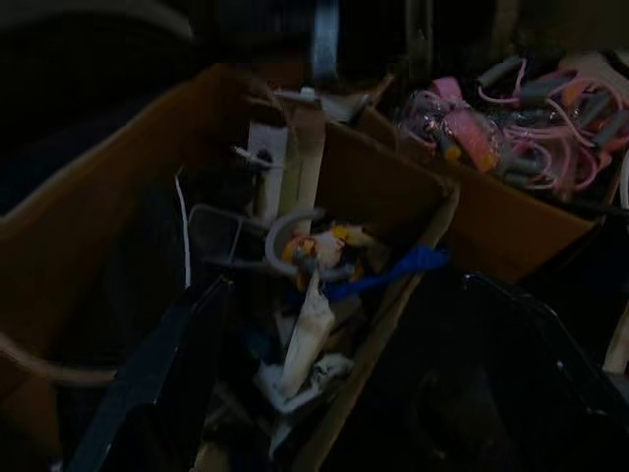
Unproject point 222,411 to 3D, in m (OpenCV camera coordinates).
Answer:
(-0.089, 0.165, 0.374)

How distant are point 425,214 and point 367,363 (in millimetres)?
196

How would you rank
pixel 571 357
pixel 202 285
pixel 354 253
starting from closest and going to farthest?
pixel 571 357
pixel 202 285
pixel 354 253

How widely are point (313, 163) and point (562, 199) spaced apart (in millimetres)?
529

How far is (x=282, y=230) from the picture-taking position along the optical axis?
33.4 cm

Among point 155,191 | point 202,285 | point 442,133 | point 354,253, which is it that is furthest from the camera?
point 442,133

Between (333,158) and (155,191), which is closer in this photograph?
(155,191)

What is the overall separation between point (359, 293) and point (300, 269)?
72mm

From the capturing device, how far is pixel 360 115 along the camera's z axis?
0.771m

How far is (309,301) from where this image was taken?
1.161ft

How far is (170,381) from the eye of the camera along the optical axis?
6.9 cm

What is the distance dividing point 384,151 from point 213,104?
19.4 centimetres

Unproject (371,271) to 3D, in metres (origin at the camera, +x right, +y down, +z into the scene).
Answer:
(0.062, 0.044, 0.469)

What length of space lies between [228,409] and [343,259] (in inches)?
7.24

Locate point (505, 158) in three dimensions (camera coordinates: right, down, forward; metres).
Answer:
(0.337, -0.135, 0.717)

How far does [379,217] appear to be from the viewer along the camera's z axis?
0.488 metres

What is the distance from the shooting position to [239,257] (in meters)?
0.347

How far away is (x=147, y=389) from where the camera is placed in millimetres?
66

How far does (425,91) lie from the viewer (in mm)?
726

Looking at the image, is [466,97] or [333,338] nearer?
[333,338]

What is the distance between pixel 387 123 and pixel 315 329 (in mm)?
493

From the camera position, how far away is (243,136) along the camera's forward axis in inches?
18.18

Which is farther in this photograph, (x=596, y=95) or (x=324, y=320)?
(x=596, y=95)
